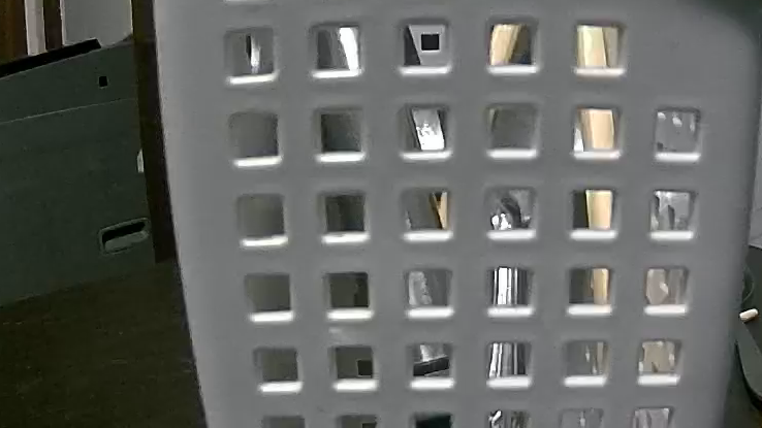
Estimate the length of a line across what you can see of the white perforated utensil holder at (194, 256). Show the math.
Actual size ≈ 5.5 cm
Edges: (175, 246), (748, 237)
Apparent size = √((748 − 175)² + (246 − 237)²) = 573 px
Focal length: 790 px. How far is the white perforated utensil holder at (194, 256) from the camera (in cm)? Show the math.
Depth = focal length × actual size ÷ apparent size = 790 × 5.5 ÷ 573 = 7.6 cm
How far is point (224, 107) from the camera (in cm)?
6.5
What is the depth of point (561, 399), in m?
0.078
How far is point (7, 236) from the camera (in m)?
0.898
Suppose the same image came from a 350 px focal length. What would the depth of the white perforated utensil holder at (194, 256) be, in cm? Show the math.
Depth = focal length × actual size ÷ apparent size = 350 × 5.5 ÷ 573 = 3.4 cm
